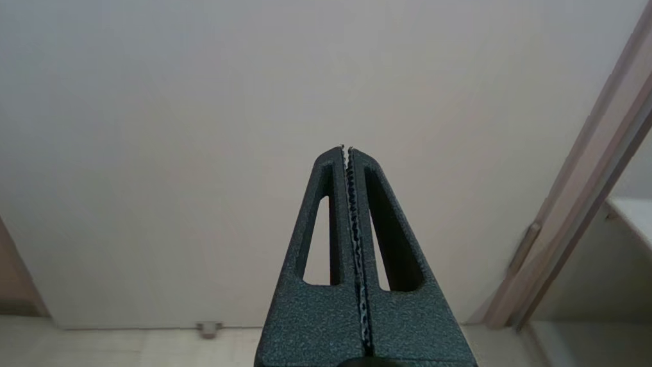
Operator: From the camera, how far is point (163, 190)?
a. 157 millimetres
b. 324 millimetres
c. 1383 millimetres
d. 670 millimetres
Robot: d.
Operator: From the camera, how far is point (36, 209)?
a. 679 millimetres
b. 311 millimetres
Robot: a.
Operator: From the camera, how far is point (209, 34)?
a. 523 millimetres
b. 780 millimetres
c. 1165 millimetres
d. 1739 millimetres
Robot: a.
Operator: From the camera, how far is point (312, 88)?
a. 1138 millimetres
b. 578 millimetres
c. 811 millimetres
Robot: b.
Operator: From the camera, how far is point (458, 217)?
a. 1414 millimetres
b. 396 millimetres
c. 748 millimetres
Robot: c.
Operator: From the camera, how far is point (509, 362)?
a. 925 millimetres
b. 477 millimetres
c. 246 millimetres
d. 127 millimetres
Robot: a.
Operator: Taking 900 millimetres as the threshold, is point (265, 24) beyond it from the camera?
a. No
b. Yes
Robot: a.
